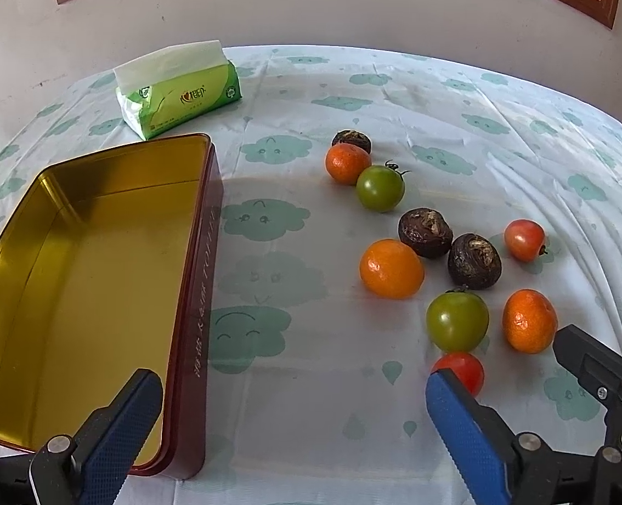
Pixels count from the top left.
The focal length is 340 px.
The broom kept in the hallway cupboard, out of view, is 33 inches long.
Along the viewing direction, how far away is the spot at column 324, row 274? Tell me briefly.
It's about 22.1 centimeters away.
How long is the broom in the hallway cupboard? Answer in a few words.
33 inches
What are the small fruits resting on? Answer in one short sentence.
The fruits are on a white tablecloth with green clouds printed on it.
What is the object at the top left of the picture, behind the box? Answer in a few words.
A pack of tissues
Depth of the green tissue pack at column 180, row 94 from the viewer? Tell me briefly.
About 32.7 centimeters from the camera.
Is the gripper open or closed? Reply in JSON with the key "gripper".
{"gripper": "open"}
